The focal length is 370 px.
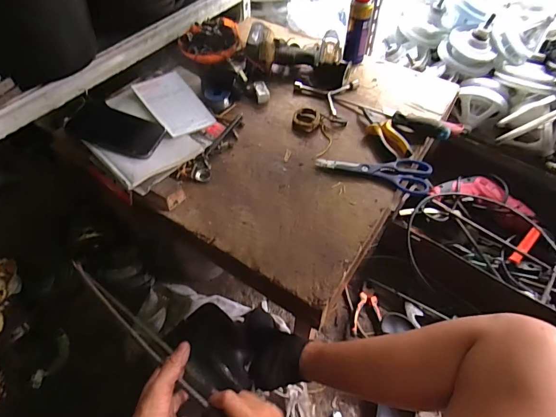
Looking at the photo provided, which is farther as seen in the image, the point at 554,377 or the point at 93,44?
the point at 93,44

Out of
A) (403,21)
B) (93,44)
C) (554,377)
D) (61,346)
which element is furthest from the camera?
(403,21)

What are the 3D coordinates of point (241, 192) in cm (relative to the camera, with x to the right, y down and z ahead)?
(-6.5, -2.9, 65.7)

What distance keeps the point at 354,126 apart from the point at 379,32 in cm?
49.8

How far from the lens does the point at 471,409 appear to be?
0.448 m

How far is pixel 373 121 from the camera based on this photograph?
2.437 ft

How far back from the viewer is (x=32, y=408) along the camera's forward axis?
2.428 ft

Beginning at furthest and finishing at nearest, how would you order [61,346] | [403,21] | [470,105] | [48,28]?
[403,21] → [470,105] → [61,346] → [48,28]

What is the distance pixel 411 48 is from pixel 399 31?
0.301 feet

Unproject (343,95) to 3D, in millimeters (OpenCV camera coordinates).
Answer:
(149, -255, 832)

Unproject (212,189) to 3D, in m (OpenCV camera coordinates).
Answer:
(-0.118, -0.034, 0.661)

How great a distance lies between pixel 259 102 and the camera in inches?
31.65

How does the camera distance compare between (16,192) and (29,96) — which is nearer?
(29,96)

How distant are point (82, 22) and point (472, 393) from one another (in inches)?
33.13

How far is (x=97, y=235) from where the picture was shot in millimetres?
835

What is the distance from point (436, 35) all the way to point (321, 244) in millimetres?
778

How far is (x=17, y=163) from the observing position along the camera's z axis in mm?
773

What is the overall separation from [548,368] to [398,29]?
95.6cm

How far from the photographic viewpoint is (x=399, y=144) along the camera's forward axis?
715 mm

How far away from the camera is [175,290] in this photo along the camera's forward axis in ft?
2.829

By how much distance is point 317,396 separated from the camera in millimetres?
761

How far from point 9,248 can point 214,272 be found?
43.6cm

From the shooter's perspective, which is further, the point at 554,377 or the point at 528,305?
the point at 528,305
